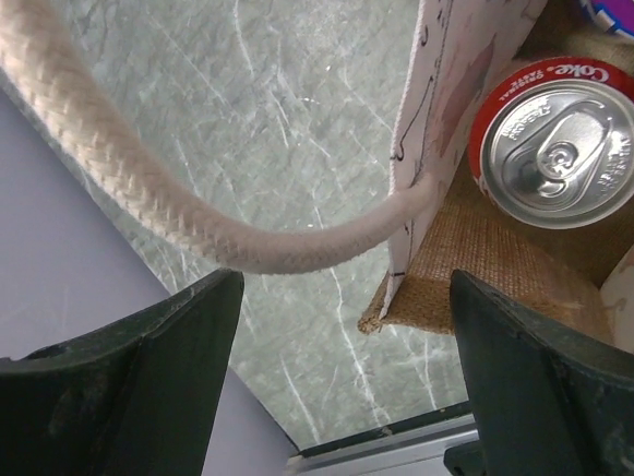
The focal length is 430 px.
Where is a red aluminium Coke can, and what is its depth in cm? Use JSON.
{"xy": [563, 142], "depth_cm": 14.6}
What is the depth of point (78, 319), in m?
0.38
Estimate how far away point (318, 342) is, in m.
0.38
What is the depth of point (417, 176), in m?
0.15
